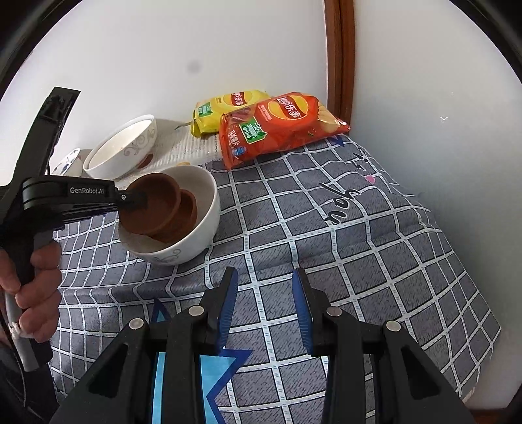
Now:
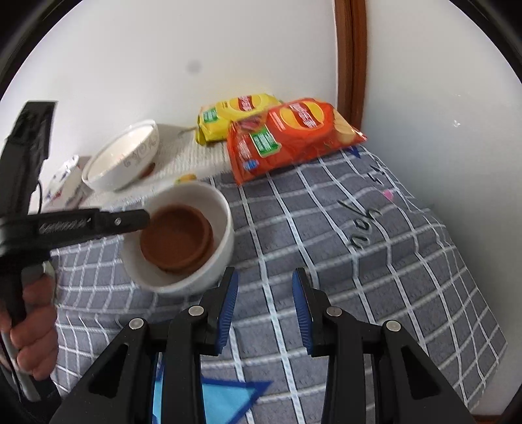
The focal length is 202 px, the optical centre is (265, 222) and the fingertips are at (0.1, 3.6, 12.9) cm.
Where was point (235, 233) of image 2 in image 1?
[223, 211]
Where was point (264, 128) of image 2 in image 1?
[253, 118]
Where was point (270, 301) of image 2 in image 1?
[251, 269]
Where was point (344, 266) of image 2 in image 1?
[322, 239]
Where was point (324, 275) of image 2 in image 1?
[302, 246]
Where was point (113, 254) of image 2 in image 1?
[110, 235]
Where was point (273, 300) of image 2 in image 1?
[254, 269]
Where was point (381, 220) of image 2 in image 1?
[360, 198]
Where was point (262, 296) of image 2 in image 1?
[244, 264]
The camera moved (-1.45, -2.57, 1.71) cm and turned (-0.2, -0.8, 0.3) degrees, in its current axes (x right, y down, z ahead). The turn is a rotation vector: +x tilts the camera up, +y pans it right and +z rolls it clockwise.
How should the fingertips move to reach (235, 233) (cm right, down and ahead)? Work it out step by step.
Same point in image 1: (223, 211)
Lens distortion: small
Corrected for the turn = (223, 211) rotated by (0.2, 0.8, -0.3) degrees = (226, 211)
Shift in y = 211 − 233 = -22 px
Pixels from centre = 211 − 222 = -11 px
Depth = (focal length × move down − pixels from centre × move ahead) / shift = (202 × (-2.57) − (-11) × 1.71) / (-22) = (-519.14 − (-18.81)) / (-22) = -500.33 / (-22) = 22.7 cm
Right of the camera = (x − centre x) × depth / focal length = (235 − 265) × 22.7 / 202 = -3.4 cm
Down from the camera = (y − centre y) × depth / focal length = (233 − 222) × 22.7 / 202 = 1.2 cm
Offset = (right, down, depth) − fingertips = (-3.4, 1.2, 22.7) − (0.1, 3.6, 12.9) = (-3.5, -2.4, 9.8) cm
Between the fingers? no
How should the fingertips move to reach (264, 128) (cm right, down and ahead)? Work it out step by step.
Same point in image 1: (253, 118)
Lens distortion: too large to triangulate
Depth by eye ≈ 25.4 cm
Right of the camera ≈ -0.1 cm
Down from the camera ≈ -12.9 cm
Offset = (right, down, depth) − fingertips = (-0.1, -12.9, 25.4) − (0.1, 3.6, 12.9) = (-0.2, -16.5, 12.5) cm
Between the fingers? no
